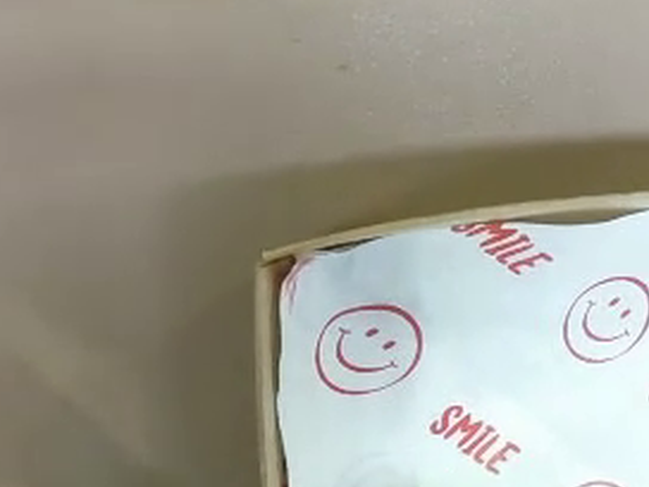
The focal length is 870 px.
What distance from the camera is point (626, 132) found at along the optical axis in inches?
5.66

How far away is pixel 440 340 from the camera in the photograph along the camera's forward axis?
15.1 centimetres

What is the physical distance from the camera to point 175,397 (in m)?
0.15

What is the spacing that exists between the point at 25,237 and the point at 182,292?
28 millimetres

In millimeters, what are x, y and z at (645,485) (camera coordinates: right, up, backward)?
(67, -49, -166)

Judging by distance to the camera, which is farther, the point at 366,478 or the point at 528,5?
the point at 366,478

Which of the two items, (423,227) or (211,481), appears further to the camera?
(211,481)

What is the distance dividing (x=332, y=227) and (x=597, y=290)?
50mm

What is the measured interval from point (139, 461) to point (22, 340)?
31mm

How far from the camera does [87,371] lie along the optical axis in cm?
14.6

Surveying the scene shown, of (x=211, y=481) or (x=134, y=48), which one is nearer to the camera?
(x=134, y=48)

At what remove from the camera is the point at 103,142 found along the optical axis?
0.14 m

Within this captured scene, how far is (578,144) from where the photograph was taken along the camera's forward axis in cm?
14.3

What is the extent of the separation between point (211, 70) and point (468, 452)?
84mm

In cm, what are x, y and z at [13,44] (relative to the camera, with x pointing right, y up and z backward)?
(-4.9, 3.2, -12.9)

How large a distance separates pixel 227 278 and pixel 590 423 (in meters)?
0.07

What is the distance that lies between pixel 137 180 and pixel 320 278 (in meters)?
0.03

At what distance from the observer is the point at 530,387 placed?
0.16 metres

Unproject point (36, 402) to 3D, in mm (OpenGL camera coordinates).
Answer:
(-51, -28, -147)

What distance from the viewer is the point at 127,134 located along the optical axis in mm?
135

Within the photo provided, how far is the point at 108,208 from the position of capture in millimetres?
138
